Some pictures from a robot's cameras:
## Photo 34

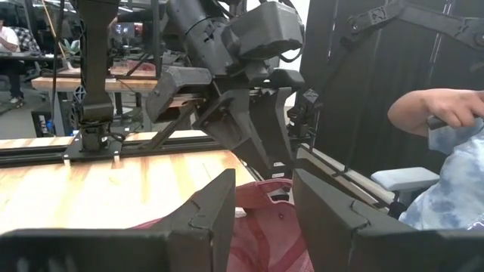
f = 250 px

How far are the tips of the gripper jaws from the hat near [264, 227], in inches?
8.3 inches
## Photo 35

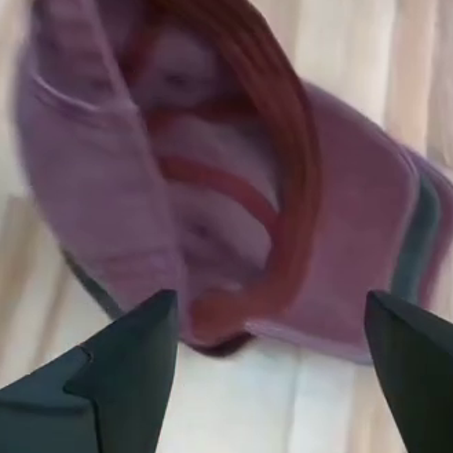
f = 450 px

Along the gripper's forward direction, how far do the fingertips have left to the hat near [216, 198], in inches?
6.3 inches
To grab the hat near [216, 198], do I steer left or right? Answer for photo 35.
left
